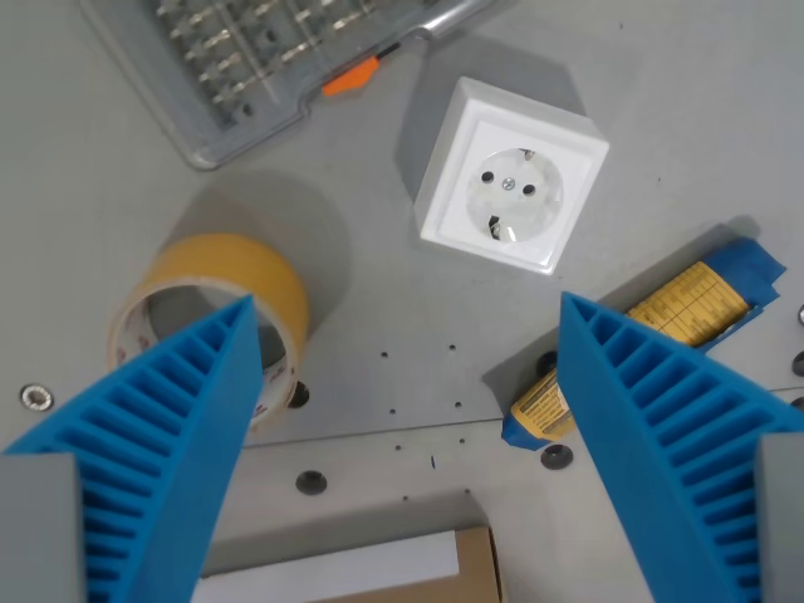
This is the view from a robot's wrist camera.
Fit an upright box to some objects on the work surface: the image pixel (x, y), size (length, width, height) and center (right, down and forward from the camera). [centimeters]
- white power socket: [508, 179]; [6.3, 6.2, 5.0]; [4.4, -5.7, 33.1] cm
- yellow tape roll: [231, 265]; [8.2, 7.0, 5.2]; [-8.5, 0.8, 35.9] cm

